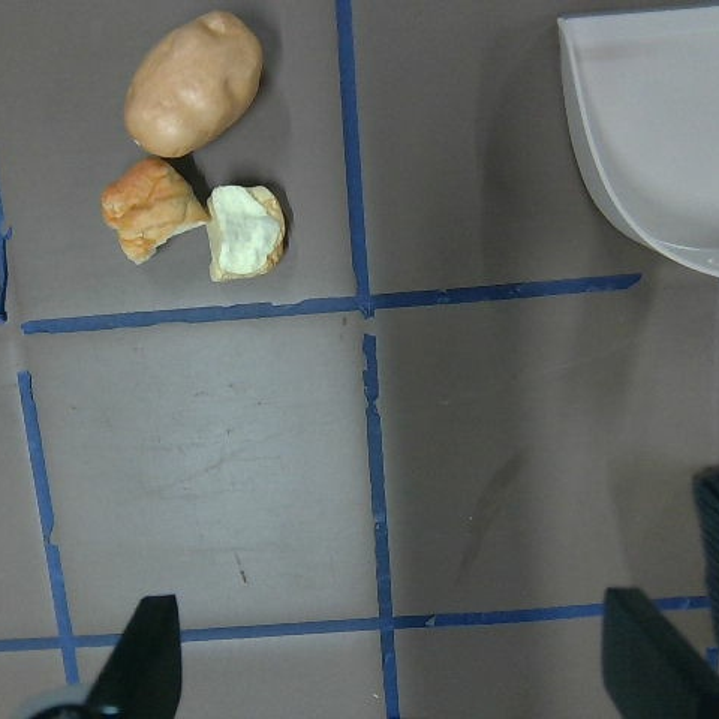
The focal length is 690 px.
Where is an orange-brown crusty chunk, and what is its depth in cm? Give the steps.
Pixel: (150, 205)
Endpoints: (114, 228), (187, 183)
Apparent size = √((187 - 114)² + (228 - 183)²) = 86 px
True size ≈ 5.2 cm
Depth = focal length · true size / apparent size = 690 · 5.2 / 86 = 41.7 cm
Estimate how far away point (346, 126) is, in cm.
44.4
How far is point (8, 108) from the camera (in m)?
0.445
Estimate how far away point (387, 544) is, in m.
0.501
